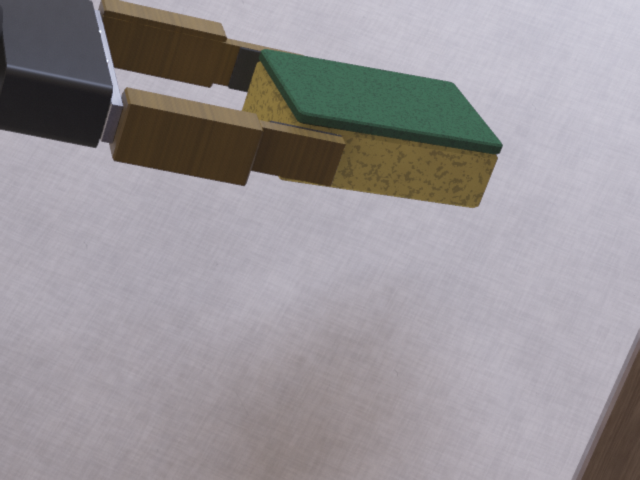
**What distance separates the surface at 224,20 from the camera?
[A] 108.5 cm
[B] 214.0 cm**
A

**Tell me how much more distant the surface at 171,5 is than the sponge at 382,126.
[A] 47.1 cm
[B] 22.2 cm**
B

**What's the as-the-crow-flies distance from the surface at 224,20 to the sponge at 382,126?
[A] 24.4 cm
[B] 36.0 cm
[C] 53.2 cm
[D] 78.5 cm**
A

